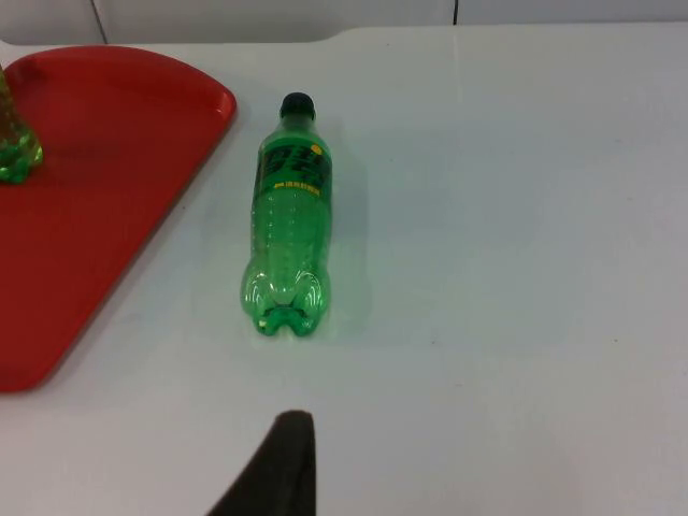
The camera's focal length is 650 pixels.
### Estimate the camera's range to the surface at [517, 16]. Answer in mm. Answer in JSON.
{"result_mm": 716}

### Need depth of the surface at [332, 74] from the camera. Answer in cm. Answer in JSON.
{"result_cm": 67.6}

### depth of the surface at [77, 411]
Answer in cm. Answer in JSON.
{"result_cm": 43.8}

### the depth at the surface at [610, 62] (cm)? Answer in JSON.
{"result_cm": 67.0}

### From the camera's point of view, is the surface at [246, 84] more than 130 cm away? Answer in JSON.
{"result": false}

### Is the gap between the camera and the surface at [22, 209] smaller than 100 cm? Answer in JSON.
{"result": true}

